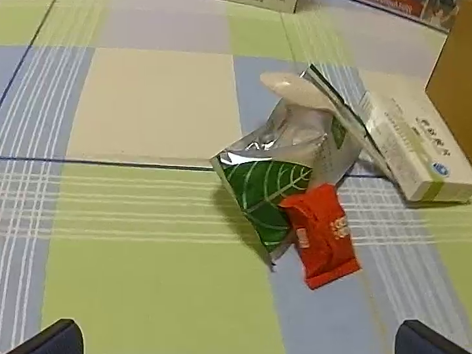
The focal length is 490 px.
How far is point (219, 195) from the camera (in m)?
0.35
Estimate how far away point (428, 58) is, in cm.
58.0
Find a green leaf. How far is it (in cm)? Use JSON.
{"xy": [273, 182], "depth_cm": 32.0}
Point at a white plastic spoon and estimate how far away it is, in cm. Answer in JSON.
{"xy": [294, 88], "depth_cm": 36.4}
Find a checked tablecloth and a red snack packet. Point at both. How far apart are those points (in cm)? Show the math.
Checked tablecloth: at (132, 261), depth: about 30.1 cm
Red snack packet: at (325, 242), depth: about 31.0 cm
Gap across the image: about 12.3 cm
Depth gap = 31.0 - 30.1 = 0.9 cm
Straight-line distance = sqrt(gap across the image^2 + depth gap^2) = sqrt(12.3^2 + 0.9^2) = 12.3 cm
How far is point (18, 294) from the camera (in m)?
0.27
